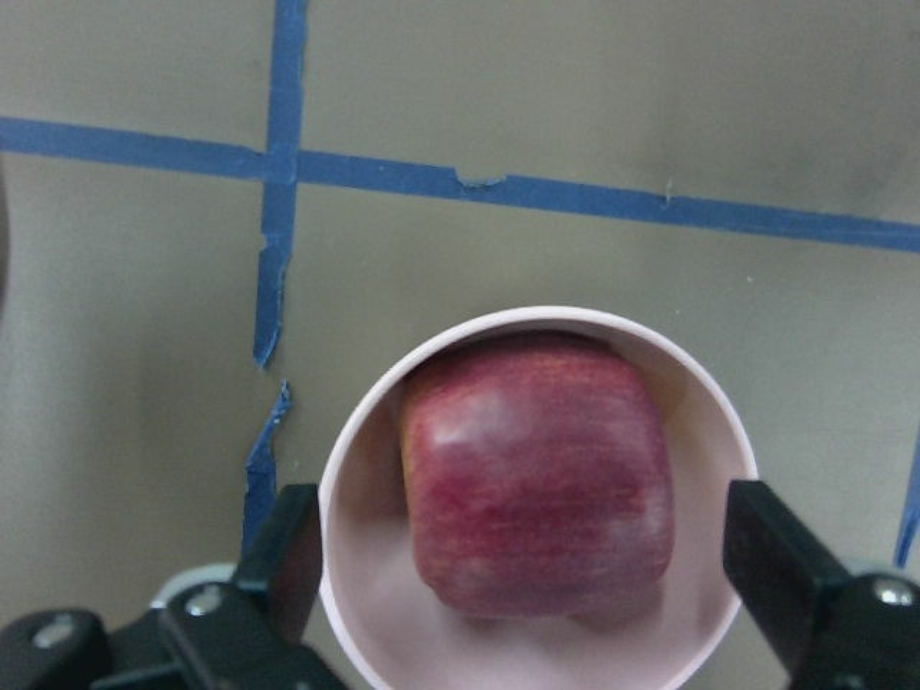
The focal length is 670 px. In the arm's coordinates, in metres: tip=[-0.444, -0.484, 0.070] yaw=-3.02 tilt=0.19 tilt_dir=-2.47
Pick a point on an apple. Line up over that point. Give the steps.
Apple: pixel (538, 470)
Spot straight below the gripper: (513, 494)
Offset right in the image ≈ 0.007 m
Offset up in the image ≈ 0.005 m
Image right, in the arm's axes = (cos(yaw), sin(yaw)) = (cos(-3.02), sin(-3.02)) = (-0.993, -0.121)
Image up, in the arm's axes = (-sin(yaw), cos(yaw)) = (0.121, -0.993)
Move = offset right · image right + offset up · image up = 0.007 · (-0.993, -0.121) + 0.005 · (0.121, -0.993) = (-0.006, -0.006) m
Goal = tip + move = (-0.444, -0.484) + (-0.006, -0.006) = (-0.450, -0.490) m
Length of the move = √((-0.006)² + (-0.006)²) = 0.008 m
Lined up before the move (within 0.02 m)? 0.008 < 0.02, so yes
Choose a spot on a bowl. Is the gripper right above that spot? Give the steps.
Bowl: pixel (407, 643)
Spot straight below the gripper: (513, 494)
Offset right in the image ≈ -0.026 m
Offset up in the image ≈ -0.052 m
Image right, in the arm's axes = (cos(yaw), sin(yaw)) = (cos(-3.02), sin(-3.02)) = (-0.993, -0.121)
Image up, in the arm's axes = (-sin(yaw), cos(yaw)) = (0.121, -0.993)
Move = offset right · image right + offset up · image up = -0.026 · (-0.993, -0.121) + (-0.052) · (0.121, -0.993) = (0.020, 0.055) m
Goal = tip + move = (-0.444, -0.484) + (0.020, 0.055) = (-0.424, -0.429) m
Length of the move = √(0.020² + 0.055²) = 0.059 m
Lined up (within 0.02 m)? 0.059 ≥ 0.02, so no
